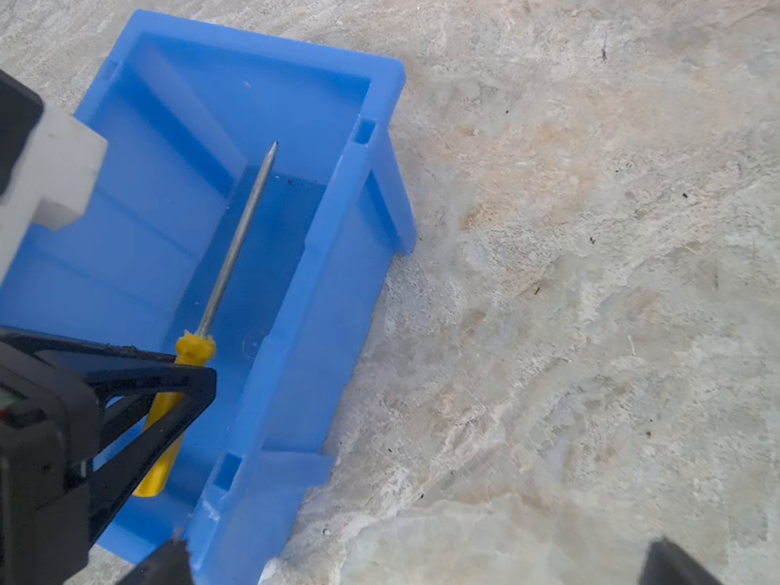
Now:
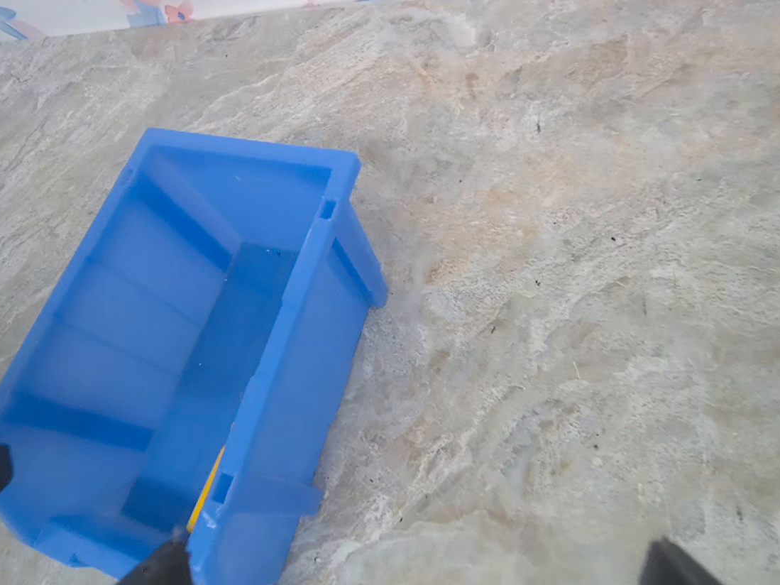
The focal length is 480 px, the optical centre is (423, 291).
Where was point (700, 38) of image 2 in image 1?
out of view
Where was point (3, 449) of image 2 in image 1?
moved
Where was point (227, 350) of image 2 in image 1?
[228, 289]
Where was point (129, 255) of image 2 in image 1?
[113, 170]
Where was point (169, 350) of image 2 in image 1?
[161, 285]
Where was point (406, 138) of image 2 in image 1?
[444, 55]
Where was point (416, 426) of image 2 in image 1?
[444, 393]
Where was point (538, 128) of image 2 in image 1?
[603, 54]
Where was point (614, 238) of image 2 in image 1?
[686, 195]
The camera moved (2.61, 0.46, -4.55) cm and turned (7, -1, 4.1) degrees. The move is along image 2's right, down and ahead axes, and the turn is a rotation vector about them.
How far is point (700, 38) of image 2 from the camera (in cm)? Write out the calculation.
In image 1: out of view, so can't triangulate
Depth ≈ 38.9 cm
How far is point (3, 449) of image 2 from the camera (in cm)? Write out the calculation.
In image 1: it moved, so can't triangulate
Depth ≈ 18.2 cm
